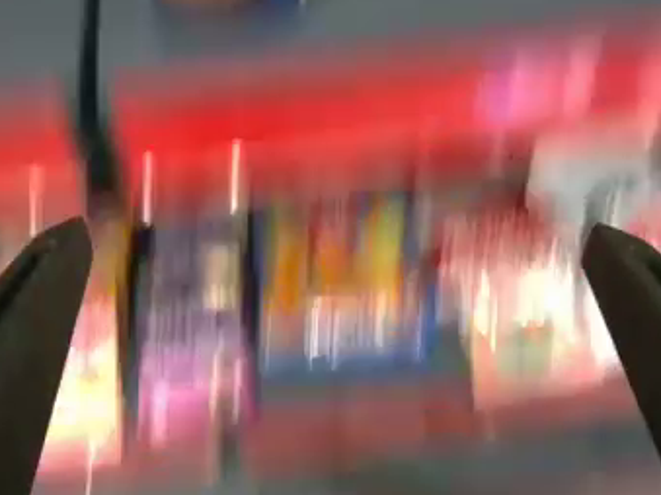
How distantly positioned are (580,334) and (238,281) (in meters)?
0.327

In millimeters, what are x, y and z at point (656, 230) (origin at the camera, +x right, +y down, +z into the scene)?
(311, -15, 641)

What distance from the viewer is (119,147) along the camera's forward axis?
9.31 inches

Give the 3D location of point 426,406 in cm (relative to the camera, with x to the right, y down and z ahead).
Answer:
(8.4, 14.5, 58.6)

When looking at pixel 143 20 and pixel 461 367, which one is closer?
pixel 143 20

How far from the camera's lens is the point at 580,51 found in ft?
0.806

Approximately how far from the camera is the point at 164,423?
1.829 ft

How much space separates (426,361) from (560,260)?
159 mm

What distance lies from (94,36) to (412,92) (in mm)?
128

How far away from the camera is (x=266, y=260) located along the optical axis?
62.1 cm

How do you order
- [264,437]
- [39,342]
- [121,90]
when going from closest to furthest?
[39,342] < [121,90] < [264,437]

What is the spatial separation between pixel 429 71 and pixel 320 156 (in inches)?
1.99

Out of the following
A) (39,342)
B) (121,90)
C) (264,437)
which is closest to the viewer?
(39,342)

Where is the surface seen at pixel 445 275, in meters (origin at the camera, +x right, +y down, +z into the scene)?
(0.107, 0.028, 0.625)

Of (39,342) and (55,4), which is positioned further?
(55,4)

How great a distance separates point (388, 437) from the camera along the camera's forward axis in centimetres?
60.2

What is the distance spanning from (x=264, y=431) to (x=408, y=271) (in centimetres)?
20.2

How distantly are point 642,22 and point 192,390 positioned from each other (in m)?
0.453

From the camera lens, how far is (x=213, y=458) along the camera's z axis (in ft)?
1.889

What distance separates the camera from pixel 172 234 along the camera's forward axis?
2.155ft

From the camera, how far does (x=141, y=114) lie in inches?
9.08

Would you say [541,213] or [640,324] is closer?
[640,324]

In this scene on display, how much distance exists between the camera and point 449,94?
245 mm
